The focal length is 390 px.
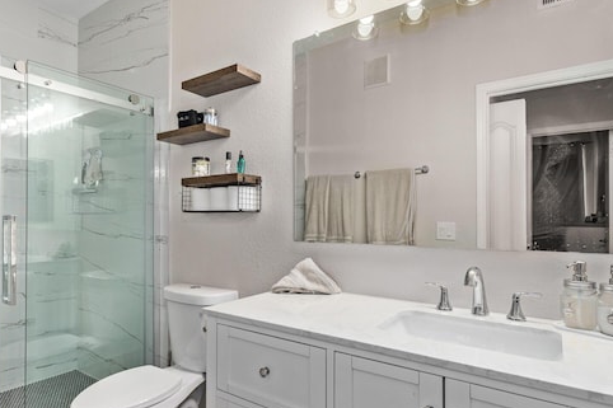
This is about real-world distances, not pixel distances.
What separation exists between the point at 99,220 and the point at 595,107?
84.7 inches

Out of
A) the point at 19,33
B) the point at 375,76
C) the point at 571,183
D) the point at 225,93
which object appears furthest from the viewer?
the point at 19,33

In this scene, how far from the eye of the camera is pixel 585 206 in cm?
122

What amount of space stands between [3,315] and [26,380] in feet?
1.05

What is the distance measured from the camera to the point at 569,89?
4.09 feet

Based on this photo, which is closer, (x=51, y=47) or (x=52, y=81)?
(x=52, y=81)

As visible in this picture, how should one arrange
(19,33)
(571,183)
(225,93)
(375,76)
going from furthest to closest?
(19,33), (225,93), (375,76), (571,183)

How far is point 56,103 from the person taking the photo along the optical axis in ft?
5.94

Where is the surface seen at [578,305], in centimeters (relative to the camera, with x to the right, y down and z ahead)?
(75, 28, 113)

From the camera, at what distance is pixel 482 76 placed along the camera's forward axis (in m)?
1.38

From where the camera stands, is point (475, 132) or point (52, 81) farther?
point (52, 81)

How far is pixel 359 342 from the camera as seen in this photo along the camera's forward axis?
1028mm

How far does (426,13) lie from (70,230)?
1897mm

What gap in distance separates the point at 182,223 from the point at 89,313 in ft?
2.29

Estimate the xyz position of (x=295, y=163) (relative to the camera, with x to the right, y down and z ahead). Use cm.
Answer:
(-6, -18, 176)

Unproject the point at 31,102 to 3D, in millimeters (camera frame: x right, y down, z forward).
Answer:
(-1287, -475, 1705)

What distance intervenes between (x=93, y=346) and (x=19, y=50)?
206 centimetres

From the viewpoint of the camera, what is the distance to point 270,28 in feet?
6.15

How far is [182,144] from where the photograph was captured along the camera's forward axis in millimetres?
2151

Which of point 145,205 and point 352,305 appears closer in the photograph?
point 352,305

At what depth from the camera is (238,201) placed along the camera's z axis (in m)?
1.81

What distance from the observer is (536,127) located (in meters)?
1.30

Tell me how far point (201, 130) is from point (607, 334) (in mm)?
1698
